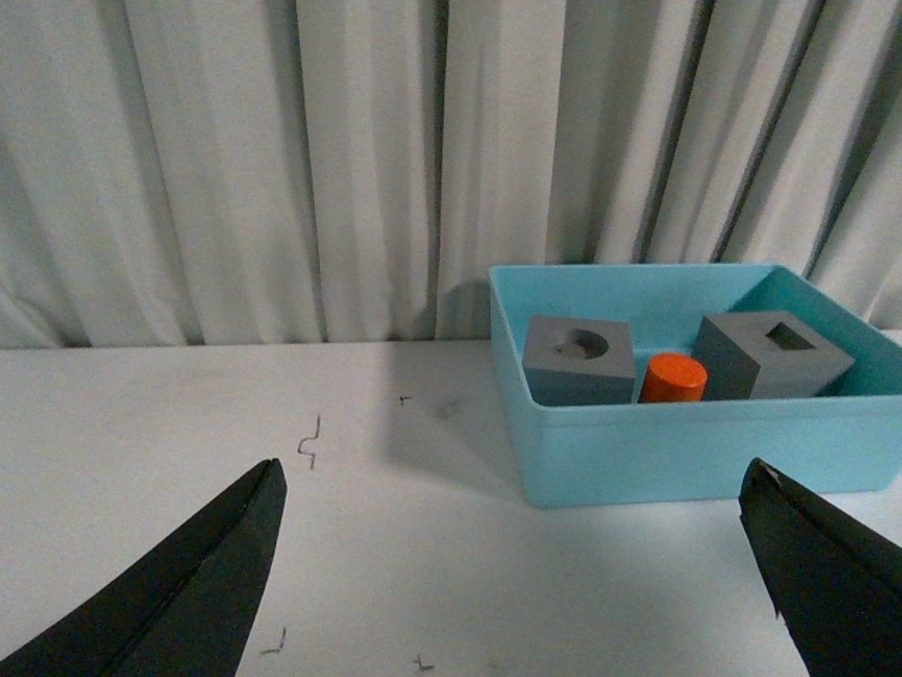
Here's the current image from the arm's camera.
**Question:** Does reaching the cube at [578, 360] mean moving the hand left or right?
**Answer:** Right for the cube at [578, 360].

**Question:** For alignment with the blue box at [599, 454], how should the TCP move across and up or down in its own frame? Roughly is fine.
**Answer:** The gripper should go 95mm right and 191mm down.

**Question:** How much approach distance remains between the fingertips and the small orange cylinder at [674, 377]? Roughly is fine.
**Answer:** 291mm or so.

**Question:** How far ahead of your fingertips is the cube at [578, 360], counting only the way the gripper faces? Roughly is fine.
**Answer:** Looks like 308mm.

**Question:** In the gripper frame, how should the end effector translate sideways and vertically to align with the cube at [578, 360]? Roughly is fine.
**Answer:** Shift 94mm right and 165mm down.

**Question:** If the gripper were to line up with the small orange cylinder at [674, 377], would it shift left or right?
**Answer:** Right.

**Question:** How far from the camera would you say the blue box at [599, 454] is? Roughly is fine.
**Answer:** 391mm from the camera.

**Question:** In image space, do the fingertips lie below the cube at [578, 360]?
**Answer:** Yes.

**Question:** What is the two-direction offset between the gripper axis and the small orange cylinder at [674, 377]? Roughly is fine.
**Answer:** It's 167mm right and 171mm down.

